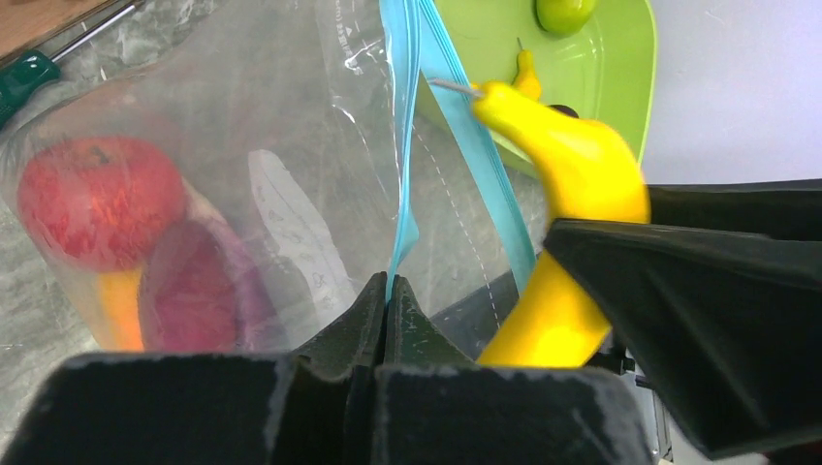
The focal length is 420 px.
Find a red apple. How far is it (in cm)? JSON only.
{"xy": [101, 193], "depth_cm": 25.5}
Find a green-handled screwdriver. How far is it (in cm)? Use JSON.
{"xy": [32, 70], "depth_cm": 23.3}
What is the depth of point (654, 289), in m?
0.12
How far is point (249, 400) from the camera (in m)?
0.03
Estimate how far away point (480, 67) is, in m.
0.46
